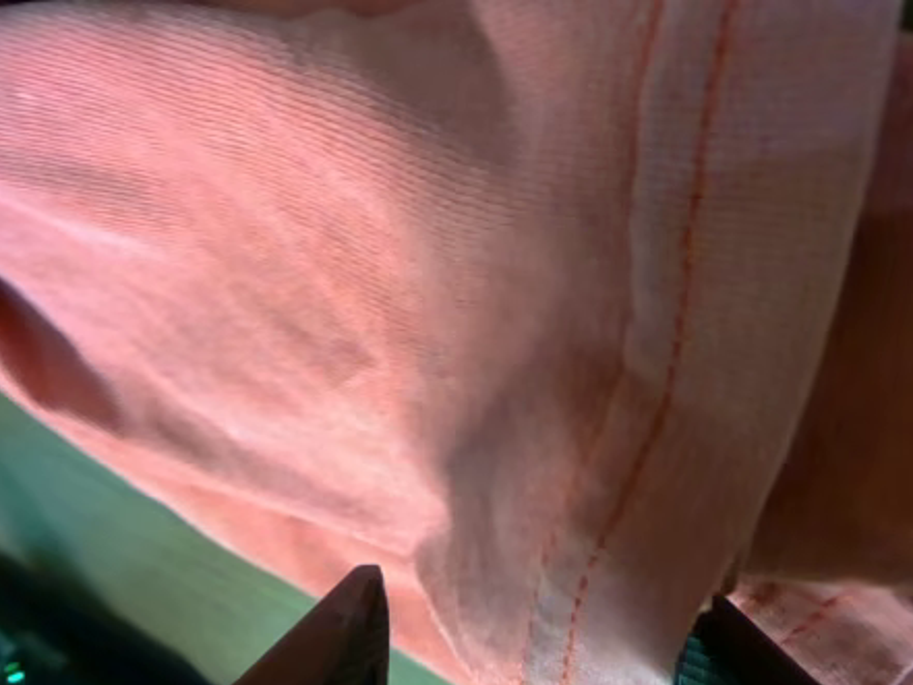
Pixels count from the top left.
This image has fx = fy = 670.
Input: Give me the in-plane correction for aiming the gripper at the cloth near [386, 259]. (in cm) Answer in JSON. Positive means right and up.
Output: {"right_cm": -1.6, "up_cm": 4.9}
Input: How much more forward travel do the fingers need to be level with the cloth near [386, 259]? (in cm) Answer in JSON.
Output: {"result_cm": 0.9}
